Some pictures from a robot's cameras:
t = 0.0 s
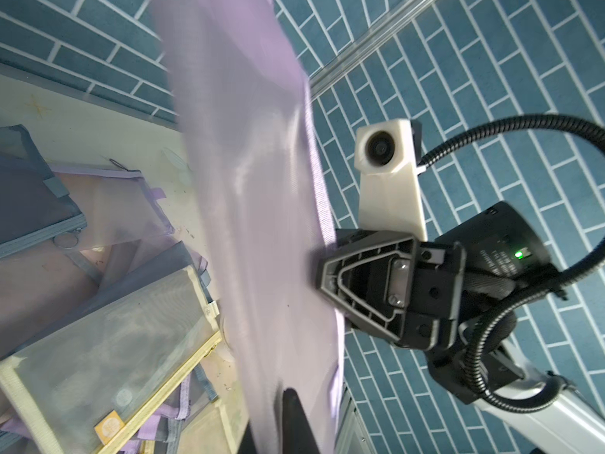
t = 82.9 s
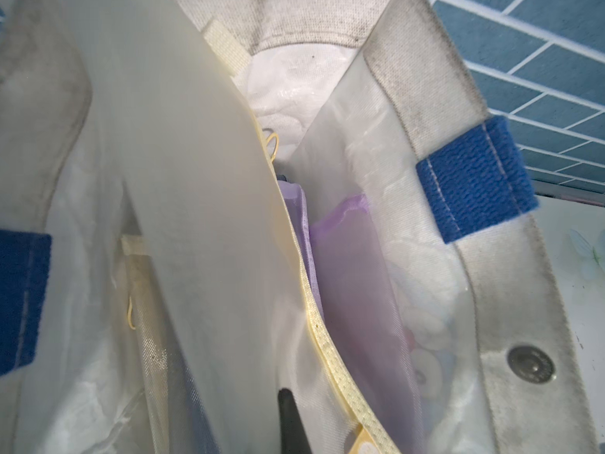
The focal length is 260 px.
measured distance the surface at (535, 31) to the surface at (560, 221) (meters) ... 0.383
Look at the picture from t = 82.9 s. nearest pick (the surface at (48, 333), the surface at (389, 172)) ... surface at (48, 333)
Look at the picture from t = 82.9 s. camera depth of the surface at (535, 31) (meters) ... 0.238
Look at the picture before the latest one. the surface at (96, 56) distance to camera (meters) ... 0.376
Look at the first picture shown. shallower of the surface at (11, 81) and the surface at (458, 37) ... surface at (11, 81)
